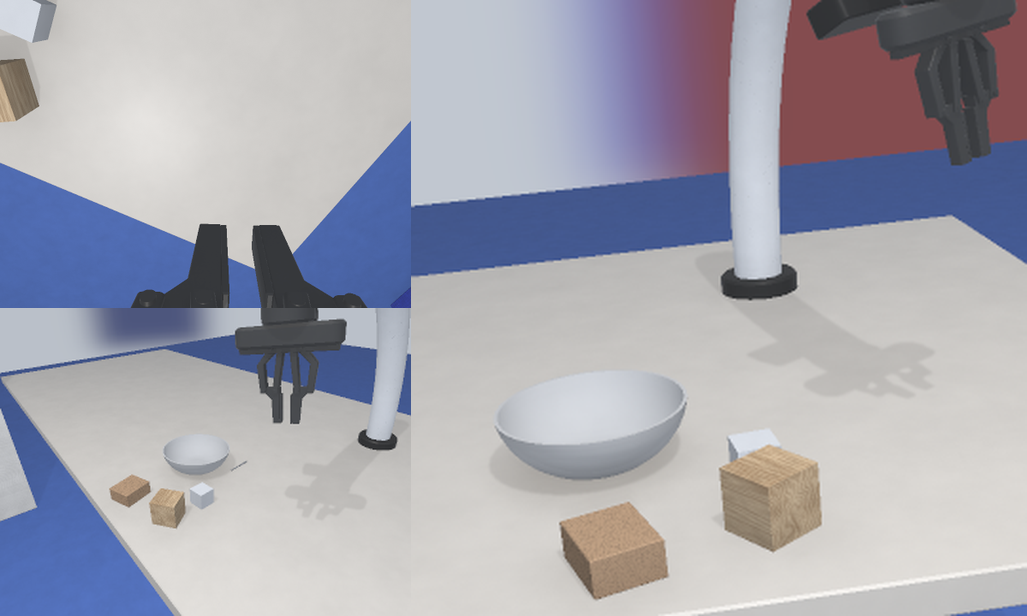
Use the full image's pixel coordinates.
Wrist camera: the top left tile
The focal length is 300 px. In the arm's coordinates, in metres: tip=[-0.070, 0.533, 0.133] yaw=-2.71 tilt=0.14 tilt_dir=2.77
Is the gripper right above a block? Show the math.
Block: at (24, 18)
Going straight down, the gripper lands at: (206, 97)
Offset right in the image ~ -0.154 m
Offset up in the image ~ 0.075 m
Image right, in the arm's axes = (cos(yaw), sin(yaw)) = (cos(-2.71), sin(-2.71)) = (-0.908, -0.418)
Image up, in the arm's axes = (-sin(yaw), cos(yaw)) = (0.418, -0.908)
Move = offset right * image right + offset up * image up = -0.154 * (-0.908, -0.418) + 0.075 * (0.418, -0.908) = (0.171, -0.004) m
New position = tip + move = (-0.070, 0.533) + (0.171, -0.004) = (0.101, 0.529) m
Distance to move = sqrt(0.171**2 + (-0.004)**2) = 0.171 m
Lined up (within 0.02 m)? 0.171 >= 0.02, so no
